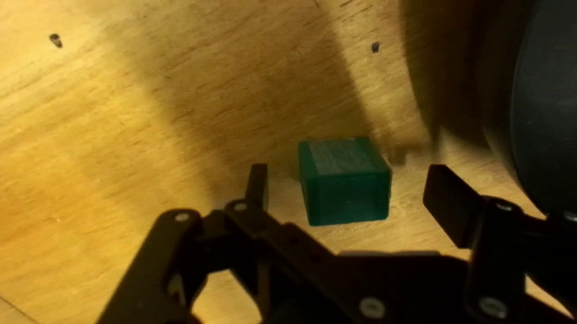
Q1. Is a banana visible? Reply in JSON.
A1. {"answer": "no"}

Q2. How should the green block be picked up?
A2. Grasp gently by opposite sides.

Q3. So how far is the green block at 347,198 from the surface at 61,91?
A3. 15.7 cm

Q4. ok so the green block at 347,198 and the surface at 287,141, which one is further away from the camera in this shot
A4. The surface at 287,141

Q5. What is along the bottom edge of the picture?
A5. It is a black gripper with visible screws.

